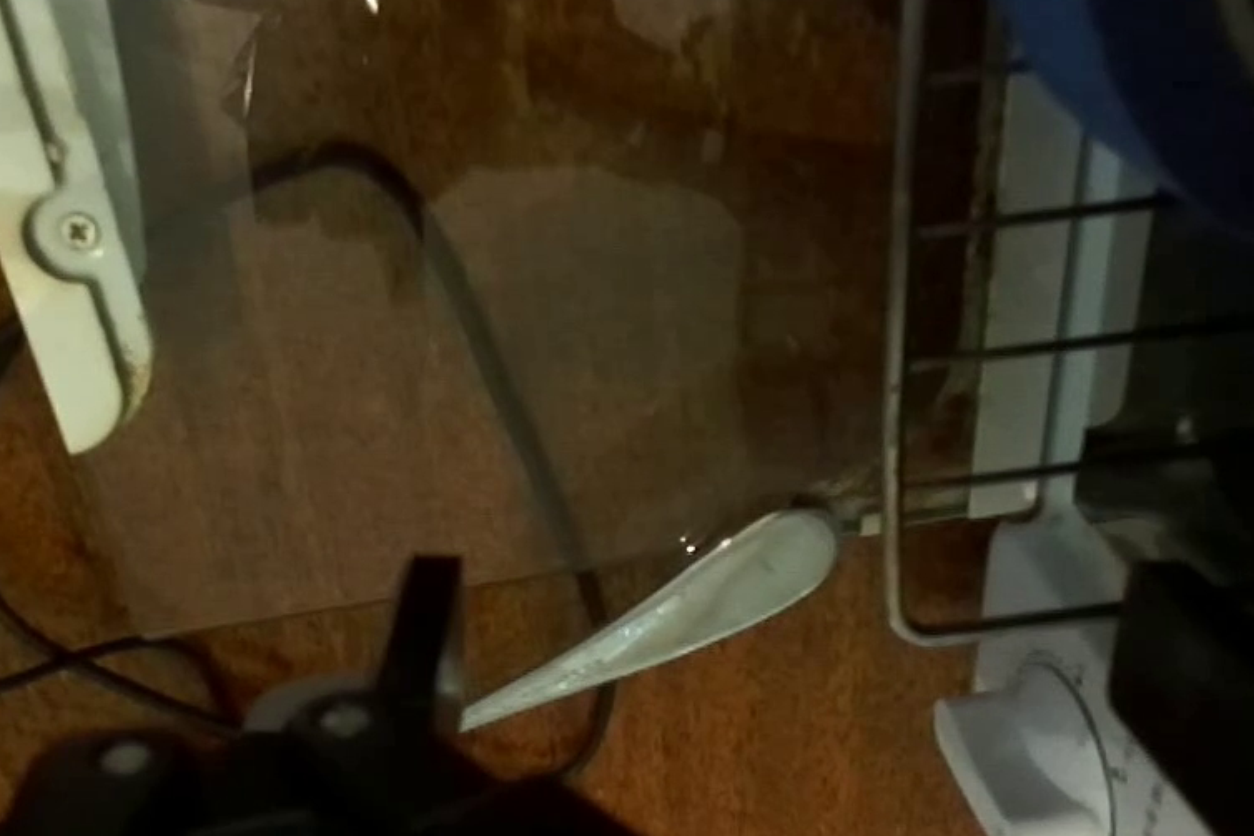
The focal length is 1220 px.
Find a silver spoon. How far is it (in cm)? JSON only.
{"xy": [679, 619], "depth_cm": 26.9}
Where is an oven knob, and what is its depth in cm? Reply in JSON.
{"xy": [1030, 768], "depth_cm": 24.9}
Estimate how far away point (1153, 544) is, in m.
0.220
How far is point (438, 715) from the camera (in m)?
0.127
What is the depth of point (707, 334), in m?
0.248
